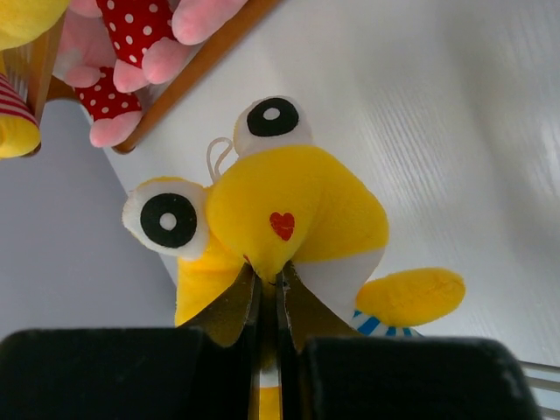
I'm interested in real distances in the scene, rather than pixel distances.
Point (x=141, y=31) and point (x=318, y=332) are thirty-five centimetres apart.
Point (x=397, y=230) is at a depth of thirty-one centimetres.
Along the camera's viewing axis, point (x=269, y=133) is fourteen centimetres out.
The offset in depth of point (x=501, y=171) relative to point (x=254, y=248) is ten centimetres.
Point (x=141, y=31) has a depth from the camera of thirty-two centimetres.
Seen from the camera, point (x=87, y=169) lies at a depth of seventy-seven centimetres.
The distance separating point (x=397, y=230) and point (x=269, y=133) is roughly twenty centimetres.
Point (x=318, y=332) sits seven centimetres from the camera.
